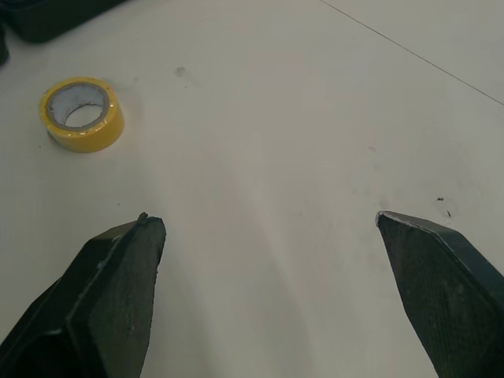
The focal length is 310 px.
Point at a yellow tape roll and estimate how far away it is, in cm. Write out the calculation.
Position in the image: (72, 94)
Edges: (64, 80), (99, 150)
Span in the image = √((99 - 64)² + (150 - 80)²) = 78 px
Actual span ≈ 5.2 cm
Depth = focal length × actual span / span in the image = 310 × 5.2 / 78 = 20.7 cm
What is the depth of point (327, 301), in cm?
17.0
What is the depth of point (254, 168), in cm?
20.3
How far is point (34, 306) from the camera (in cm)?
5.8
